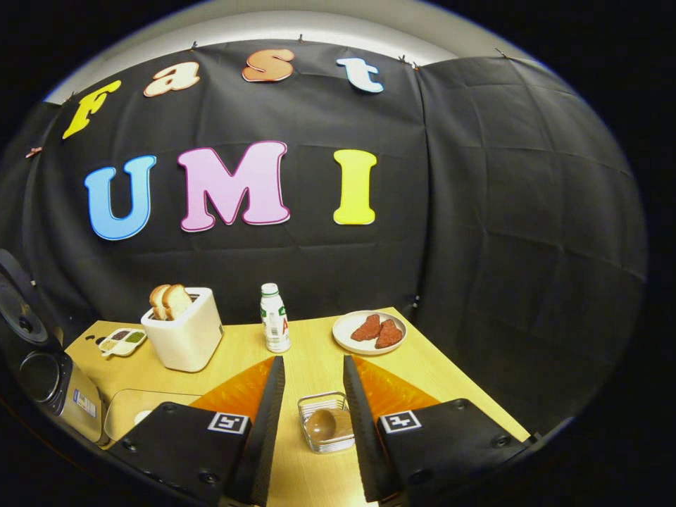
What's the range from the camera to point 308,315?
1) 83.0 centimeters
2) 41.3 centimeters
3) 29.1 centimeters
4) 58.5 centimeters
1
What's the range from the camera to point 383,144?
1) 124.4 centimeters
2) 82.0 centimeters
2
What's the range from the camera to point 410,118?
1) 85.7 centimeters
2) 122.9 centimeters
1
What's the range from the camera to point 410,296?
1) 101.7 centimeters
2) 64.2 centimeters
1
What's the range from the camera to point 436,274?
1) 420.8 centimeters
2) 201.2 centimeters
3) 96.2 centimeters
3
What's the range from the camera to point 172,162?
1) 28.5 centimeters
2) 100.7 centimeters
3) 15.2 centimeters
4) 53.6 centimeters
4
